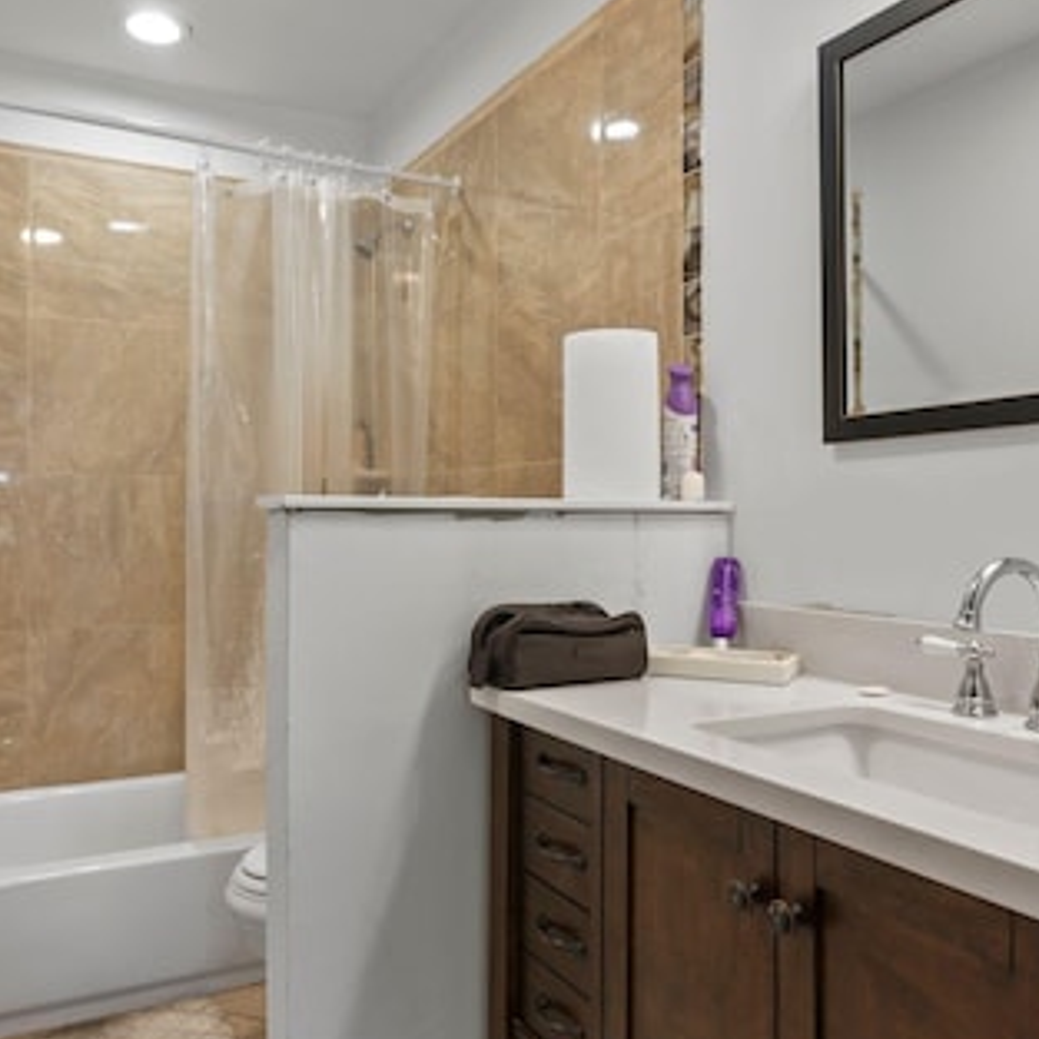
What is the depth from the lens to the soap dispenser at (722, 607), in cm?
175.2
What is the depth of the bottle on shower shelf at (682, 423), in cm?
183.6
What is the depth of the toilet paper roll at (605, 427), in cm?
178.5
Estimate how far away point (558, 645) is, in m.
1.494
